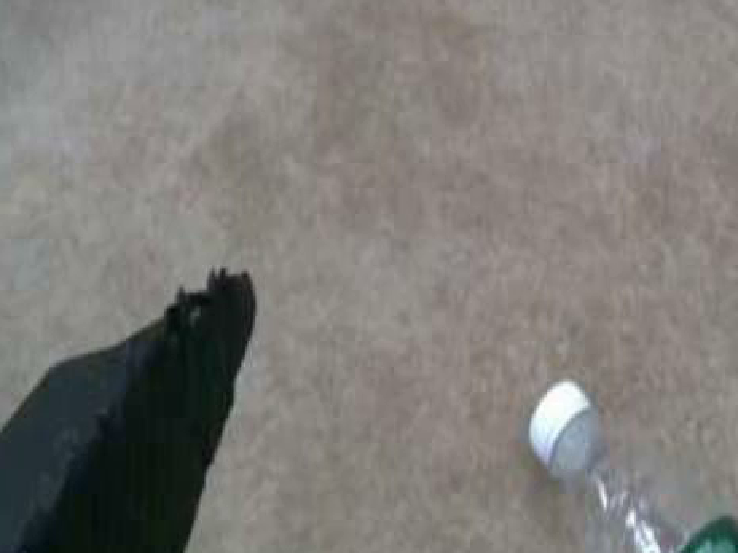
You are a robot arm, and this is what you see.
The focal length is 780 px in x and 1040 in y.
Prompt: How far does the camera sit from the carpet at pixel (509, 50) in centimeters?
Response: 59.0 centimeters, roughly.

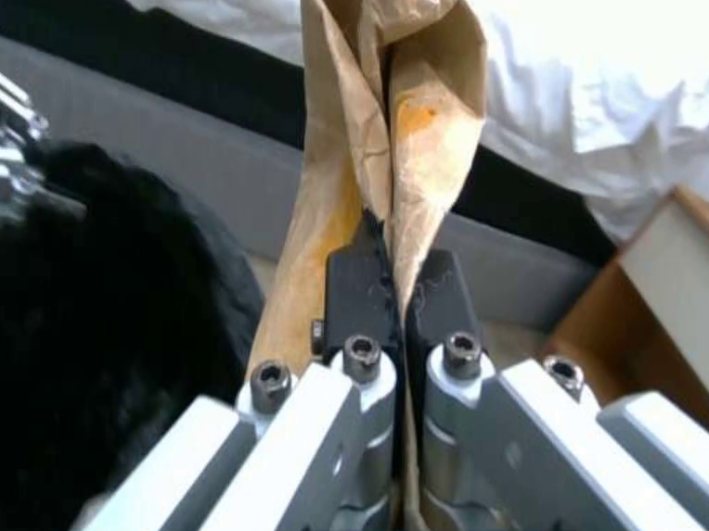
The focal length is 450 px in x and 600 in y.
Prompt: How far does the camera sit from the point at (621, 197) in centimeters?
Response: 91.7 centimeters, roughly.

